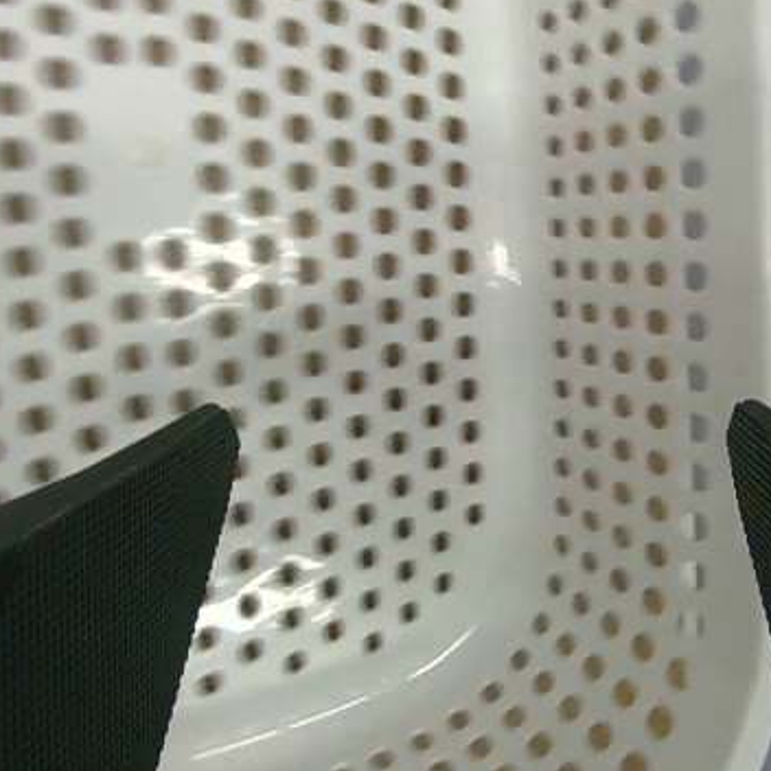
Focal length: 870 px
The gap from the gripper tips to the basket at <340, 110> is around 11.1 centimetres.
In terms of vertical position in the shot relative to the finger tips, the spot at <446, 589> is further down.
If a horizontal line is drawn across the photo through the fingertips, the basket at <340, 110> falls above it.
